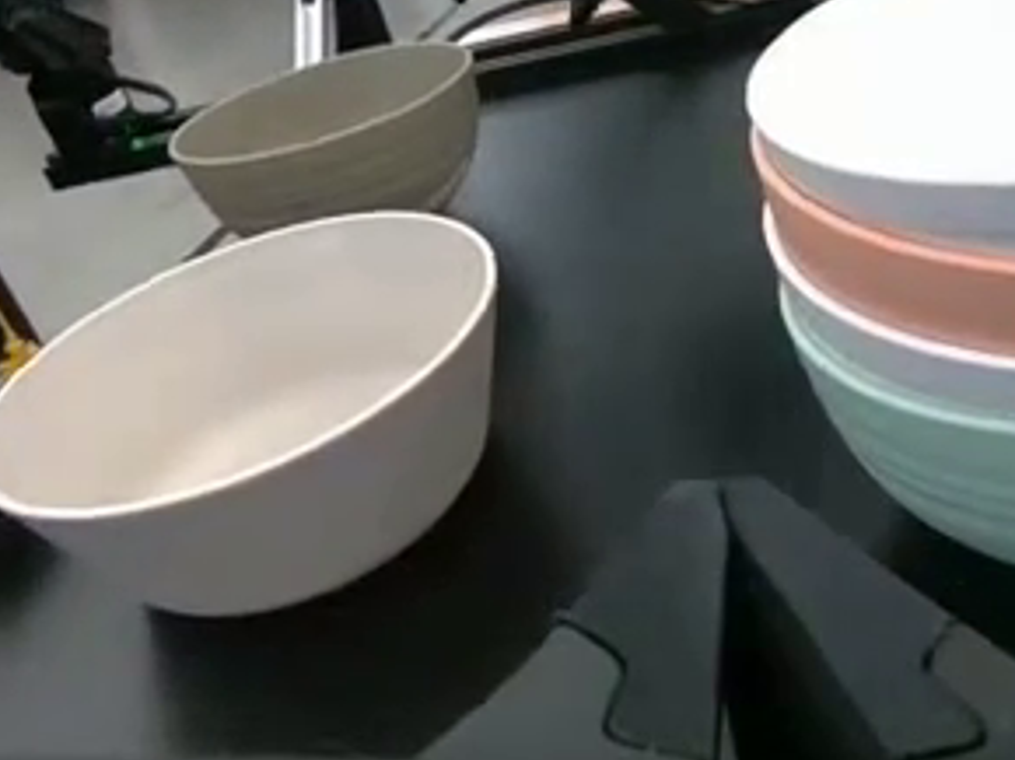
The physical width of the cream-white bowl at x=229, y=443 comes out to thirteen centimetres.
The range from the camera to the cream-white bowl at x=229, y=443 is forty-two centimetres.
